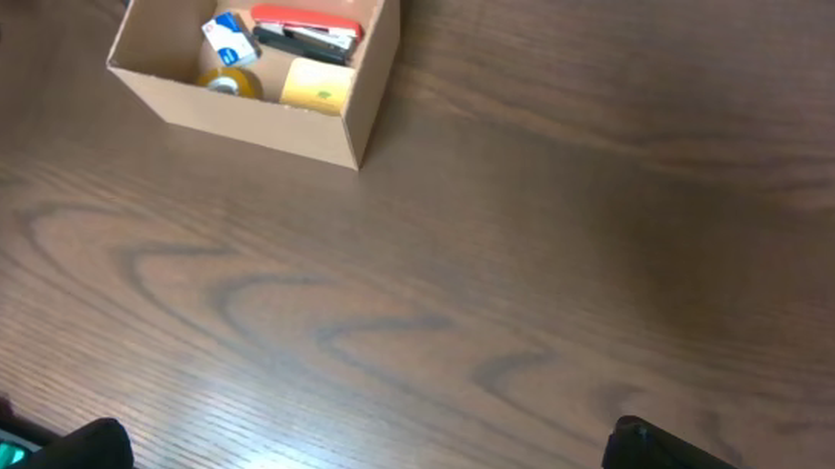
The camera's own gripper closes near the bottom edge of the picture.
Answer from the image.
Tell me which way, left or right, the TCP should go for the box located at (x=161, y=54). left
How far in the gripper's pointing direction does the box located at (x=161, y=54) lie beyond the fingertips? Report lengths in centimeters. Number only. 39.1
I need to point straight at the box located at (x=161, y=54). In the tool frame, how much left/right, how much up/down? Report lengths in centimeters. left: 17.3, up: 6.6
